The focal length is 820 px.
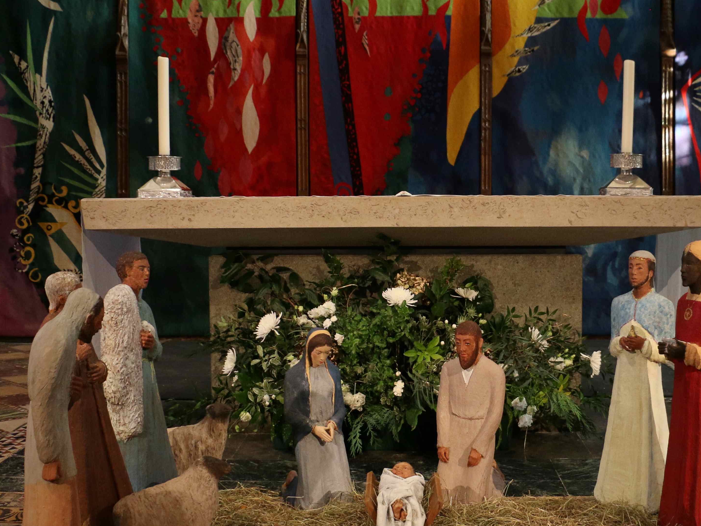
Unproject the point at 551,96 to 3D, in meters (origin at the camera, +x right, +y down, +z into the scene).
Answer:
(1.90, -1.57, 7.76)

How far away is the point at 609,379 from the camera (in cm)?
580

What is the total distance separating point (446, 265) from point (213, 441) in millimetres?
1720

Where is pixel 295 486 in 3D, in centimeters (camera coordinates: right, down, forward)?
(-22, 89, 325)

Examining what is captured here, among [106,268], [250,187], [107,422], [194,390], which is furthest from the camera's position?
[250,187]

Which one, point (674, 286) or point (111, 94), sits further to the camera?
point (111, 94)

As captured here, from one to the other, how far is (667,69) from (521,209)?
514 cm

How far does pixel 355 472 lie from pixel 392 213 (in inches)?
50.4

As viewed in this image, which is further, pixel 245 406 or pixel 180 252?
pixel 180 252

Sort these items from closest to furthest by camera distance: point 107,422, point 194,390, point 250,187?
point 107,422
point 194,390
point 250,187

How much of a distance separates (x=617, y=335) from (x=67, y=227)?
6266 mm

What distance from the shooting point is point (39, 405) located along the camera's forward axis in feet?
7.59

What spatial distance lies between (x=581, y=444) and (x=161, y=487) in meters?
2.32

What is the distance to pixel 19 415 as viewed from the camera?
5.06 m

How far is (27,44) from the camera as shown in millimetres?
8004

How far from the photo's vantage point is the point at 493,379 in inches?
117

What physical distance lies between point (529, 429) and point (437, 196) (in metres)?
1.82

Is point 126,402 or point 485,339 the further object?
point 485,339

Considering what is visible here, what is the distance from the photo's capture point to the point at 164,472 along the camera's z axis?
3263 millimetres

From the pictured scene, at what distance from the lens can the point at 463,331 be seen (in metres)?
2.98

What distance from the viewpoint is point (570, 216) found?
10.7 feet

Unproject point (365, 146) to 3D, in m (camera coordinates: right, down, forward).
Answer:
(0.15, -1.11, 7.88)

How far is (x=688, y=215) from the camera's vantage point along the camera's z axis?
10.4ft
